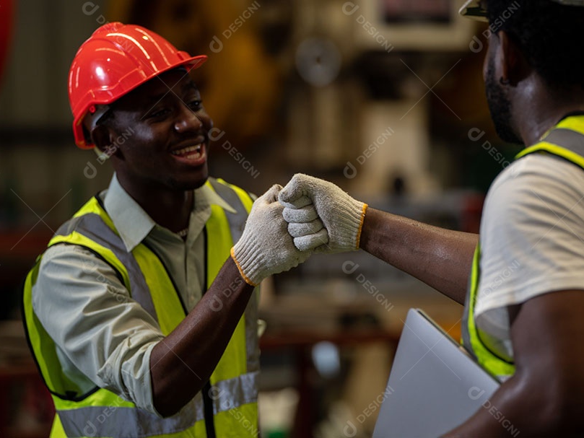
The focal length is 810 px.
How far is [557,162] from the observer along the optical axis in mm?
1515

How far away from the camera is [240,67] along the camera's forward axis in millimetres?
7611

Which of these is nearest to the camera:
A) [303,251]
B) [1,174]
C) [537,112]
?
[537,112]

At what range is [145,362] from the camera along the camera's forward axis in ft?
7.04

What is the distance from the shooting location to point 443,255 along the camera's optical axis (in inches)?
91.0

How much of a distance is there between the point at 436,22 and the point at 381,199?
172 centimetres

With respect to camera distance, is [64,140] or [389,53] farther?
[64,140]

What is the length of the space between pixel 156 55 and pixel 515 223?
4.75 ft

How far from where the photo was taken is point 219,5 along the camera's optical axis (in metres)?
7.29

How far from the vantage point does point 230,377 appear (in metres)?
2.53

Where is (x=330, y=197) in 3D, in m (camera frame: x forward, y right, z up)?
(2.30, 0.11, 0.06)

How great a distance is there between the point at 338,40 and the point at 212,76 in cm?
124

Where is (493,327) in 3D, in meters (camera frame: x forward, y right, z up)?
(1.55, 0.39, -0.21)

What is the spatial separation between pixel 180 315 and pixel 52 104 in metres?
9.24

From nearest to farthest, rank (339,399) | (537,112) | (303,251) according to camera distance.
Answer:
(537,112)
(303,251)
(339,399)

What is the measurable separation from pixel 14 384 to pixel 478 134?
564 cm

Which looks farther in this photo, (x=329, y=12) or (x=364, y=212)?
(x=329, y=12)

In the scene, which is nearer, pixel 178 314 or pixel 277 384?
pixel 178 314

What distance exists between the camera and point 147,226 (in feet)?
8.21

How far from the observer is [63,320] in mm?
2306

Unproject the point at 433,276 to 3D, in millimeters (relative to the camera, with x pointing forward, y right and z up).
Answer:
(2324, 406, -164)

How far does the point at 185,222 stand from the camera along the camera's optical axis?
266 cm

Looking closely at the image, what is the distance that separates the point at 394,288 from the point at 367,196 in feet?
3.01
